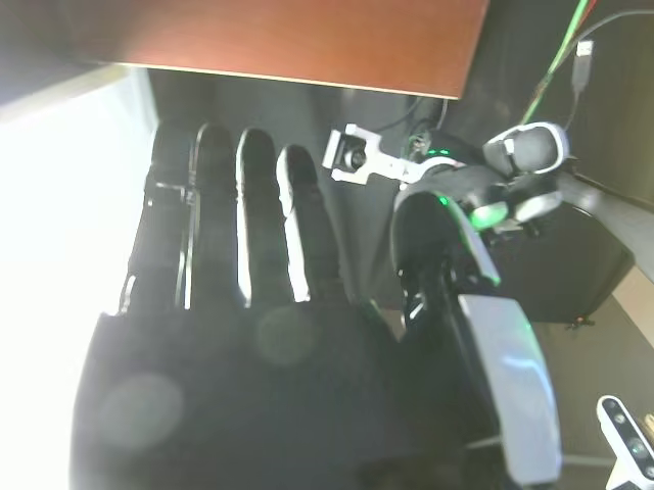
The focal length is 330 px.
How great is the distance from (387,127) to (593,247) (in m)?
0.782

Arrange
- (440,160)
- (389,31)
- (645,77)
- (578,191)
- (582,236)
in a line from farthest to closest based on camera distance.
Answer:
(582,236)
(645,77)
(578,191)
(440,160)
(389,31)

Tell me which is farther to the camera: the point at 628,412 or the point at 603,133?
the point at 603,133

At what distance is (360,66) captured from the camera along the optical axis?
0.750 feet

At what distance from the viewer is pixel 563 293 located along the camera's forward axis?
1102 mm

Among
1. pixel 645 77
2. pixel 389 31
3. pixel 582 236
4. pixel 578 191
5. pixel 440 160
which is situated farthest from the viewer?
pixel 582 236

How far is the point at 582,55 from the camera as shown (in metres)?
0.310

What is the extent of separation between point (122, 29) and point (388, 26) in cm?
18.2

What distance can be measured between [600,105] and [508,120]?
22.6 centimetres

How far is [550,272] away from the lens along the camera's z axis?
3.418 feet

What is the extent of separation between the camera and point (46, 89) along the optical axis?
0.599 feet

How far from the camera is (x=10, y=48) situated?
16.4 centimetres

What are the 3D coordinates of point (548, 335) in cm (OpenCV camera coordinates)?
(85.5, 28.1, 123.6)

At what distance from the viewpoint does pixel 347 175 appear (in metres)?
0.324

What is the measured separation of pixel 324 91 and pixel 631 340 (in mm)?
1542

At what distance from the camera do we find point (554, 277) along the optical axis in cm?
105.6

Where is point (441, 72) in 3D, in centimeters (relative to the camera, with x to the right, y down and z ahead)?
(8.2, -13.8, 23.0)

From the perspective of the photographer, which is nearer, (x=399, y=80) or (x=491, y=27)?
(x=399, y=80)

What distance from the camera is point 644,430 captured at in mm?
262

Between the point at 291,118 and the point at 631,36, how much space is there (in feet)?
2.405

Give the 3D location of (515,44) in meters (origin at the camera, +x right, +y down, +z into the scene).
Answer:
(0.372, -0.436, 0.619)

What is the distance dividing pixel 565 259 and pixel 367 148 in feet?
3.292

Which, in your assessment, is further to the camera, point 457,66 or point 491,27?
point 491,27
